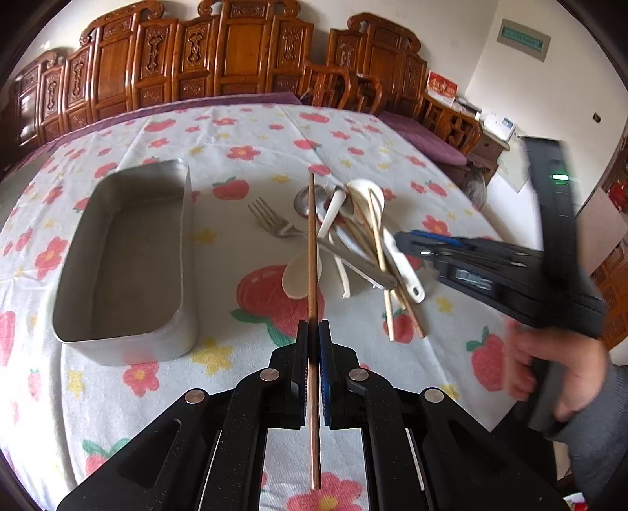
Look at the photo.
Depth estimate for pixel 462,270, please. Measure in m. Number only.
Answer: 0.120
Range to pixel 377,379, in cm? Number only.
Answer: 7.6
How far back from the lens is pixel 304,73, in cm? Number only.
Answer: 94.0
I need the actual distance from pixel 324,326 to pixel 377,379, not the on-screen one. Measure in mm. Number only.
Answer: 44
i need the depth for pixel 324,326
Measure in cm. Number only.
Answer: 11.5
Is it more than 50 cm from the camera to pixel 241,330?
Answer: No
